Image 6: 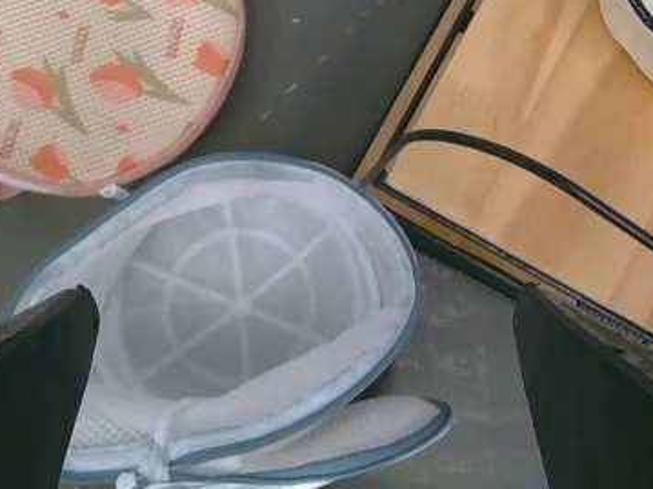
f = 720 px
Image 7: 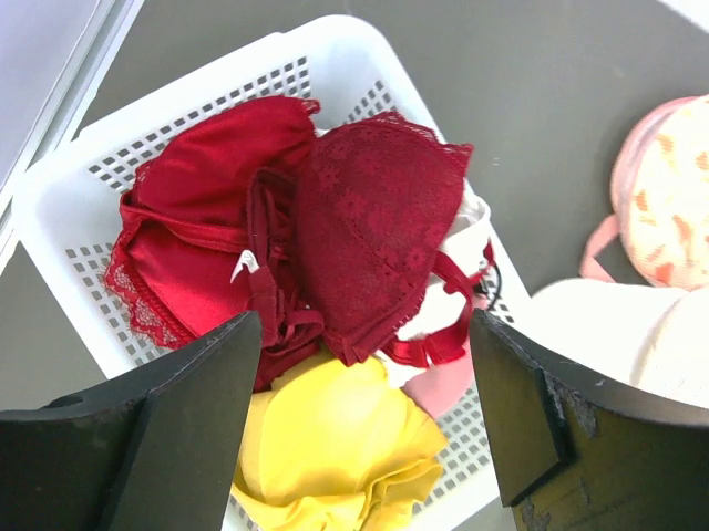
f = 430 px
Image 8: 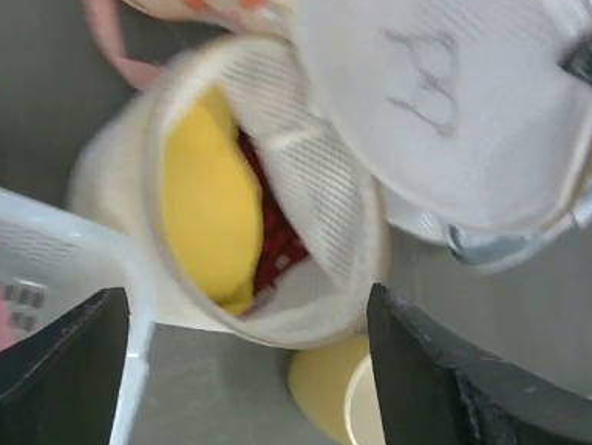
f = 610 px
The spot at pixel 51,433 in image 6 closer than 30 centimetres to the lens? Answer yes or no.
yes

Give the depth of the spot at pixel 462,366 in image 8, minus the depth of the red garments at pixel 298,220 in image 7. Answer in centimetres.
-17

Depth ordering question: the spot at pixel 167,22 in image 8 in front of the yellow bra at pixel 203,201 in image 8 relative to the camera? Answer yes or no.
no

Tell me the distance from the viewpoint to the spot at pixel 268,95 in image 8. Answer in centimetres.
36

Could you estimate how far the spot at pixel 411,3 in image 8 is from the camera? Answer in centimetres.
25

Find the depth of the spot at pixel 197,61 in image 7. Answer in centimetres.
37

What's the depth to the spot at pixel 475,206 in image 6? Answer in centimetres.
27

